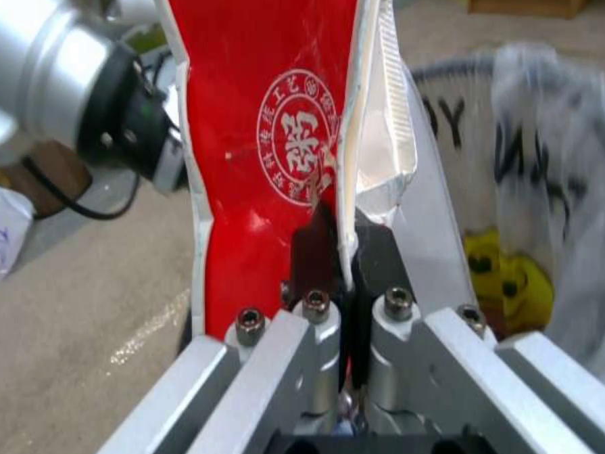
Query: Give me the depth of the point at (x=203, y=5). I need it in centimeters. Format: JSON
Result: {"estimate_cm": 12.4}
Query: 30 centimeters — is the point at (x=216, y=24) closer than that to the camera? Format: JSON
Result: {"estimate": true}
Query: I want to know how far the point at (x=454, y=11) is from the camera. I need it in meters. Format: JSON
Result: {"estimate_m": 1.459}
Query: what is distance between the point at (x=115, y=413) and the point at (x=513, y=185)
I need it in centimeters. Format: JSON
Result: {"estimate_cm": 69.3}
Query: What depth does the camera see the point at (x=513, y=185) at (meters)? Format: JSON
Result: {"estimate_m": 0.194}
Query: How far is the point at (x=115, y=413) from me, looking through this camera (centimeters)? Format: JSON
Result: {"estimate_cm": 61.7}
